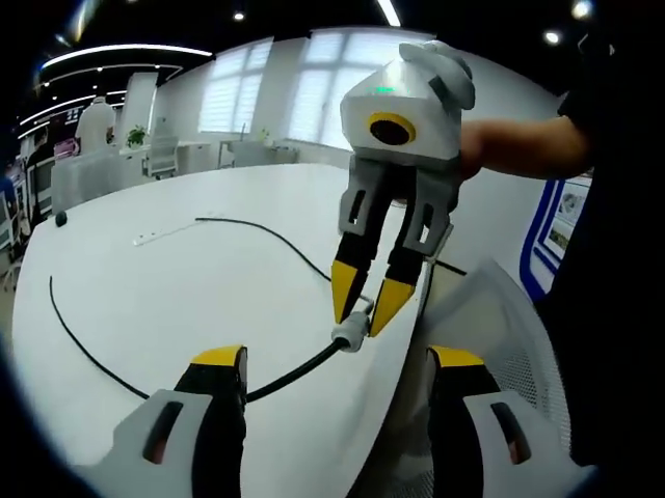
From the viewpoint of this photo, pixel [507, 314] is 220 mm away.
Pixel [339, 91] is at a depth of 2246 mm.
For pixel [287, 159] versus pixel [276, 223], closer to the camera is pixel [276, 223].
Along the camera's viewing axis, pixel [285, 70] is 2413 mm out.
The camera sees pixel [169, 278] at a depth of 311 mm.
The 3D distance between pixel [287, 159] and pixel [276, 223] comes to 2391 mm.
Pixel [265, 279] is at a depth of 385 mm.
